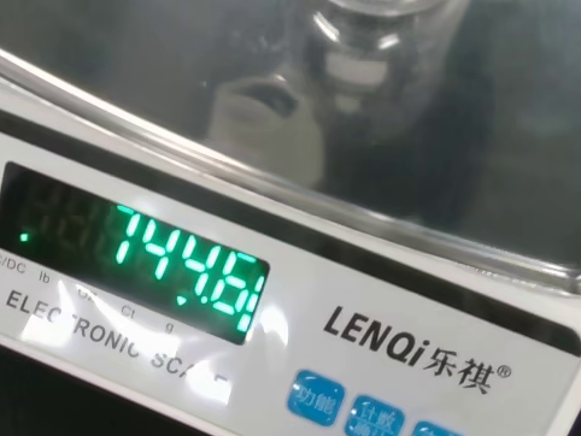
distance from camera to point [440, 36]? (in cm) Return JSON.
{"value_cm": 17.7}
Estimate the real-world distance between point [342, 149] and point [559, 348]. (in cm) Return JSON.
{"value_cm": 7.0}
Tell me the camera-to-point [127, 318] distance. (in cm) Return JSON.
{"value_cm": 20.3}
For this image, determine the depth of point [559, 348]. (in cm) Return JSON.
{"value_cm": 17.9}
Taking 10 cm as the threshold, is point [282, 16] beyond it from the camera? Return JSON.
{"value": true}
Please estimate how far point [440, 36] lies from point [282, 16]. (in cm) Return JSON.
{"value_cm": 3.8}
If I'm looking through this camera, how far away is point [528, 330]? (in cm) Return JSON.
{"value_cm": 18.0}
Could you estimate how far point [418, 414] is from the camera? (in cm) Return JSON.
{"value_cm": 19.1}
